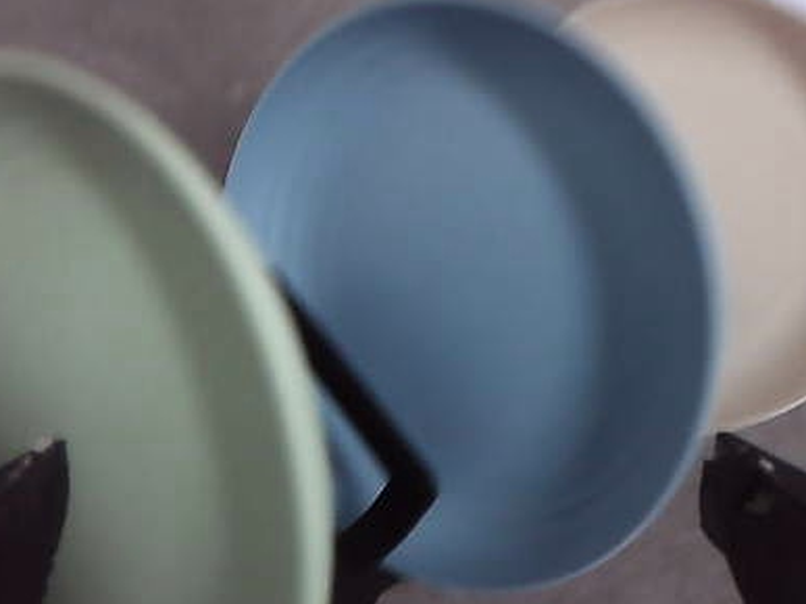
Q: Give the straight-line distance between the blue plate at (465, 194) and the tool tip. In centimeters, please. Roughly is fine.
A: Around 20 cm to the blue plate at (465, 194).
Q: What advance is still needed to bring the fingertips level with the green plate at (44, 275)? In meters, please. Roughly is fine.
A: The green plate at (44, 275) is 0.11 m ahead.
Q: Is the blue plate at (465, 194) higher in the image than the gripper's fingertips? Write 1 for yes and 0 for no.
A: 1.
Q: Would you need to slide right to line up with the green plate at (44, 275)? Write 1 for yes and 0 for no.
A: 0
